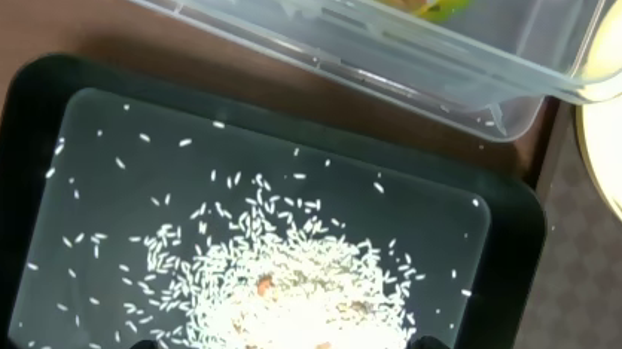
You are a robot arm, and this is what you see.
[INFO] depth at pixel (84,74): 25cm
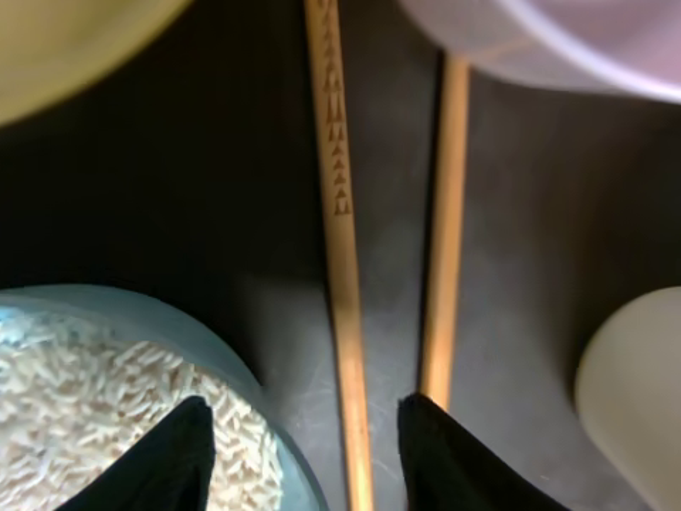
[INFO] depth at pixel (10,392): 11cm
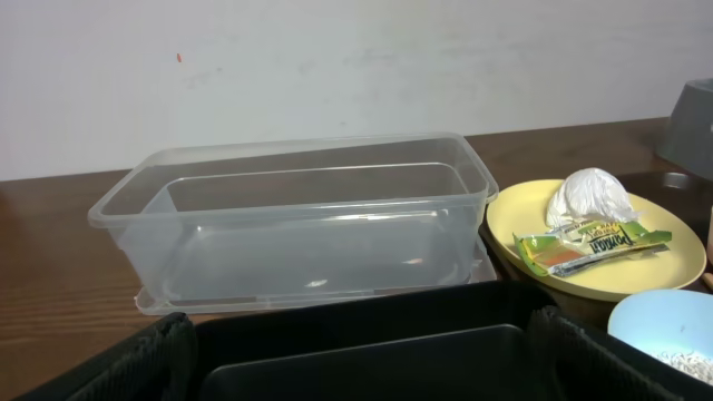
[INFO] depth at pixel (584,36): 55cm
